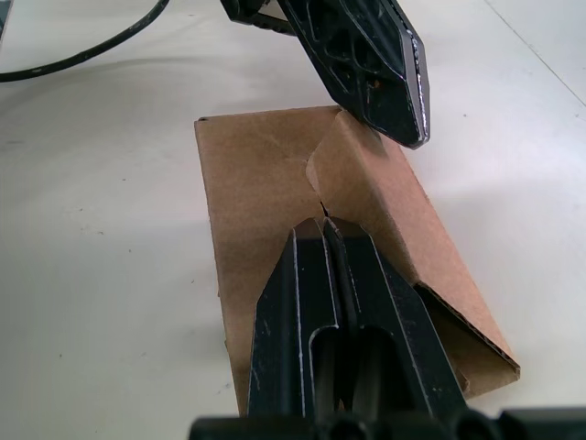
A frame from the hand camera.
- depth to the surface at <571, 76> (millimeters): 261
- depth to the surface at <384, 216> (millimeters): 94
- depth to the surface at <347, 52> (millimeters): 107
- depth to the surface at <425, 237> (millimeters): 97
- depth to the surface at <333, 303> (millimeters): 64
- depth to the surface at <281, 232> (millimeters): 104
